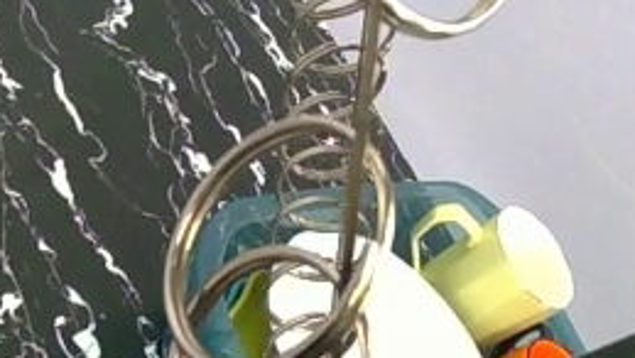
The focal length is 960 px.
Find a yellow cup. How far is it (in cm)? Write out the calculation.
Pixel: (503, 278)
Edge pixels: (446, 204), (540, 320)
Apparent span = sqrt((540 - 446)**2 + (320 - 204)**2) = 149 px
Real span ~ 10.5 cm
Distance = focal length * real span / apparent span = 960 * 10.5 / 149 = 67.7 cm
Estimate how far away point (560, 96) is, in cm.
83.3
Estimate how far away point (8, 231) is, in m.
0.527
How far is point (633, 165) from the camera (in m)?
0.809
